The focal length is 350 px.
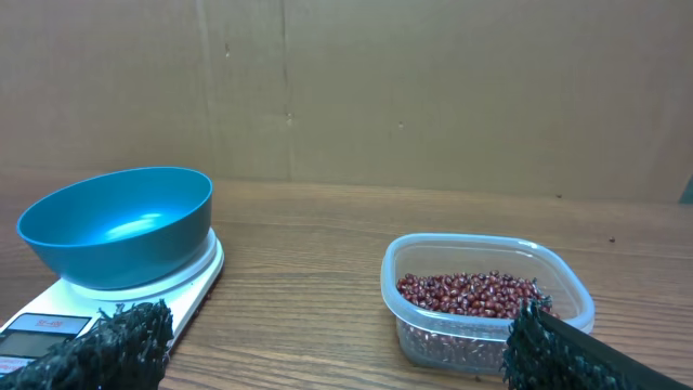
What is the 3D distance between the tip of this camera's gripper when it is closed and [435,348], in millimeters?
202

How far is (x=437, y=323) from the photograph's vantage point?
0.809 feet

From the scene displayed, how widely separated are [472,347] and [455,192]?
384 mm

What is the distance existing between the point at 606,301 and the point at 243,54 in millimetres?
593

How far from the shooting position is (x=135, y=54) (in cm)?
59.5

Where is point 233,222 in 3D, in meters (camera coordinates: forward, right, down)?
(0.512, -0.160, 0.043)

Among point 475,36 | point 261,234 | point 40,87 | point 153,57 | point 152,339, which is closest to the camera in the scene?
point 152,339

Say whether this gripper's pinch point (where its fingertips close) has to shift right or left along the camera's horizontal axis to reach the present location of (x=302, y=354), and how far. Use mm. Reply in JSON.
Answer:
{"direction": "left", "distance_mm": 35}

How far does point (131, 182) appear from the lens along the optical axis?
415 mm

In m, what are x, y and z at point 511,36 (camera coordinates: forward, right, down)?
(0.512, 0.246, -0.230)

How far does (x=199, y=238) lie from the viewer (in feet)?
1.167

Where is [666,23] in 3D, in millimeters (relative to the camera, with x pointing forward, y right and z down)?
(481, 443, -233)

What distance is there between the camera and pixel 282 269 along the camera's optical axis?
1.357 ft

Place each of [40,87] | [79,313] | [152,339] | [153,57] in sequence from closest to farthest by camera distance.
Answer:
[152,339], [79,313], [153,57], [40,87]

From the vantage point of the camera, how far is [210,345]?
12.36 inches

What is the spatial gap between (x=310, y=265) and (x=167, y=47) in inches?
17.62

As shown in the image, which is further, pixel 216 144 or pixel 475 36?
pixel 216 144

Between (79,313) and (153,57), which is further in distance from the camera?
(153,57)

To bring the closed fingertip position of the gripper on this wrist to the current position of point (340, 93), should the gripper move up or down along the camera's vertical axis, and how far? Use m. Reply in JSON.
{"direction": "up", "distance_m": 0.198}

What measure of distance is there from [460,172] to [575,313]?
1.195 ft

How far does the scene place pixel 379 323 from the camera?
1.110 feet

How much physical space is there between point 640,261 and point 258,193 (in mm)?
546

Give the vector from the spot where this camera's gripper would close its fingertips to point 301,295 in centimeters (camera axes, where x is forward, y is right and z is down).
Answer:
(28.0, -4.5, 7.4)

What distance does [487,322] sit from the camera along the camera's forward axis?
0.243m

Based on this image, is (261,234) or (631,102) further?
(631,102)

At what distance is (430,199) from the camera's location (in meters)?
0.581

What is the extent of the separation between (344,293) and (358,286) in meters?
0.020
